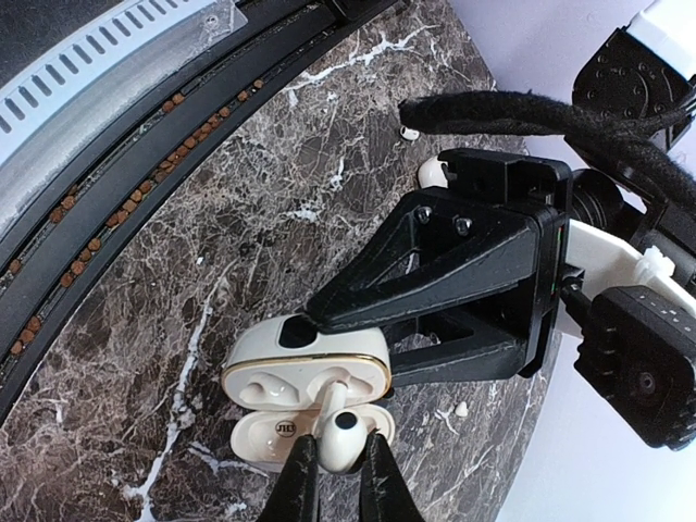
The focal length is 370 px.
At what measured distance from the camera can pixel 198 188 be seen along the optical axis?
0.738 ft

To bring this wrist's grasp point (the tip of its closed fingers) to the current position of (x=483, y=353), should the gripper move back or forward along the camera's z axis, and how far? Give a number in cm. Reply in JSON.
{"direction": "forward", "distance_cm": 3.6}

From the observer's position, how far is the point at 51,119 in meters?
0.160

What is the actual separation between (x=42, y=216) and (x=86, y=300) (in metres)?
0.054

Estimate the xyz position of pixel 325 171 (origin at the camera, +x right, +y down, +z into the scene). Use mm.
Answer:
(-10, -72, 292)

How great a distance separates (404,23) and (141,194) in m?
0.350

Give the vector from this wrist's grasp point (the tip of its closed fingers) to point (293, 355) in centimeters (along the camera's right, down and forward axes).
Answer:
(-1.4, -2.4, 1.4)

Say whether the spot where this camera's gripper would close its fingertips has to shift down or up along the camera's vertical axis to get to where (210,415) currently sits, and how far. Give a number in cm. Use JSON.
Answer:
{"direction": "down", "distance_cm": 5.1}

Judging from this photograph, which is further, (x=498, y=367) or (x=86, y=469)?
(x=86, y=469)

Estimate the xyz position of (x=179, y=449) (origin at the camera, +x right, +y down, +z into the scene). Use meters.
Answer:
(-0.104, 0.123, 0.209)

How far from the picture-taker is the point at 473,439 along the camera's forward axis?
0.441m

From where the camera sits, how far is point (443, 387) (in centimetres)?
39.0

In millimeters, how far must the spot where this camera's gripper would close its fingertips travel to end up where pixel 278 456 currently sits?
32

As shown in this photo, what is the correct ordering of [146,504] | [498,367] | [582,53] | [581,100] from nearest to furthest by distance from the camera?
[498,367]
[581,100]
[146,504]
[582,53]

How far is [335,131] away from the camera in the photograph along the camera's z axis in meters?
0.299

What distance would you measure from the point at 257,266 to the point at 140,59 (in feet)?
0.535

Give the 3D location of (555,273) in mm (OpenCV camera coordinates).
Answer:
(86, 5, 131)

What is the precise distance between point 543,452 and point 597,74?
2.243 ft

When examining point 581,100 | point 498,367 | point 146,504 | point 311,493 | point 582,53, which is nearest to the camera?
point 311,493

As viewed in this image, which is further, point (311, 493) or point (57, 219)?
point (57, 219)

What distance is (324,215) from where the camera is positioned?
0.951ft

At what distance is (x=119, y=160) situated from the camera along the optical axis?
0.191 metres

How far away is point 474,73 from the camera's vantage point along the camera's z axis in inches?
18.57

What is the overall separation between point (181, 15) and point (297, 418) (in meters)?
0.261

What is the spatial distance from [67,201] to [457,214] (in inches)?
8.11

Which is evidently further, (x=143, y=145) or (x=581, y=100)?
(x=143, y=145)

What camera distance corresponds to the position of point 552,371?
0.676m
